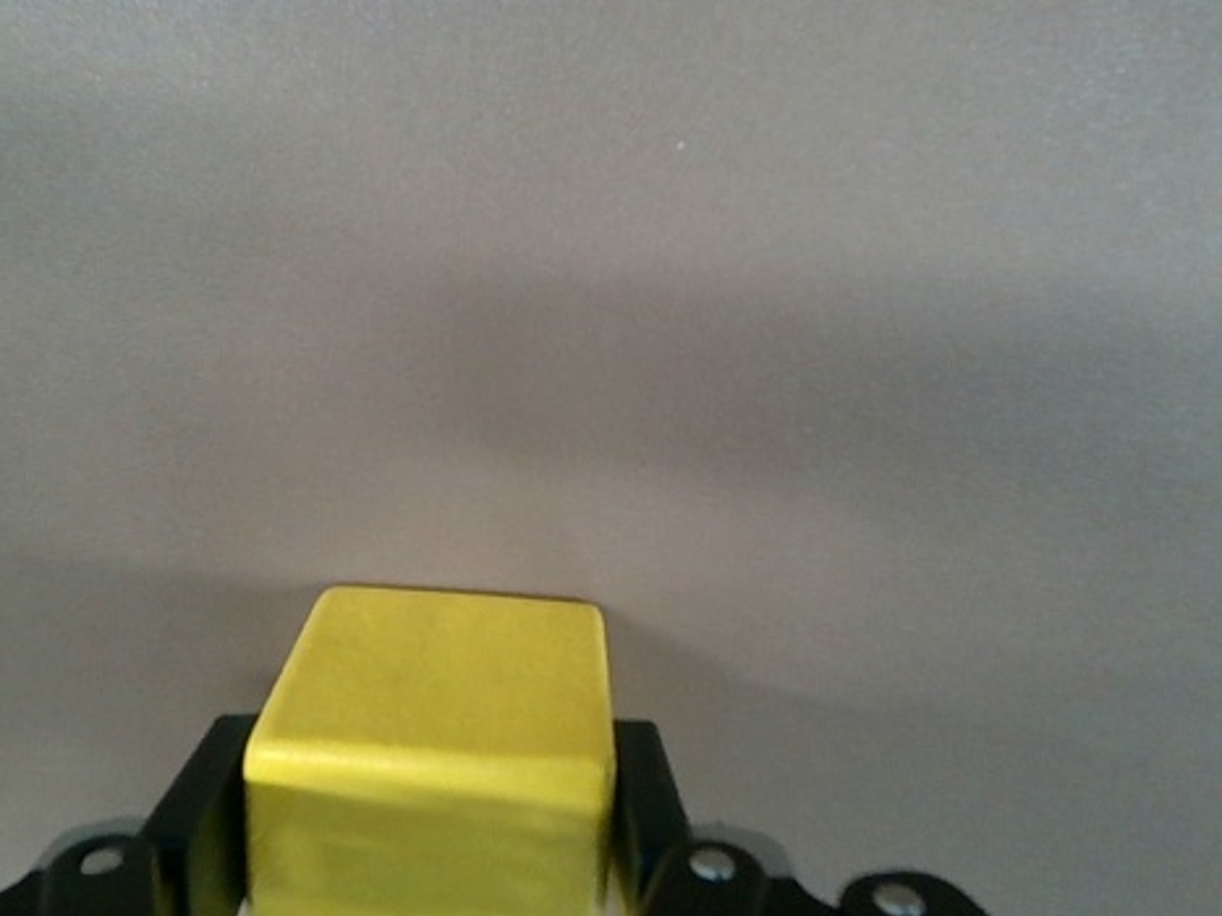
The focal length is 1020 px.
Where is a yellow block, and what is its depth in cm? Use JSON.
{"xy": [430, 755], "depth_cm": 13.2}
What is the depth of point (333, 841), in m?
0.132
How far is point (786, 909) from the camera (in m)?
0.112
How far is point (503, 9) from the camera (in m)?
0.153
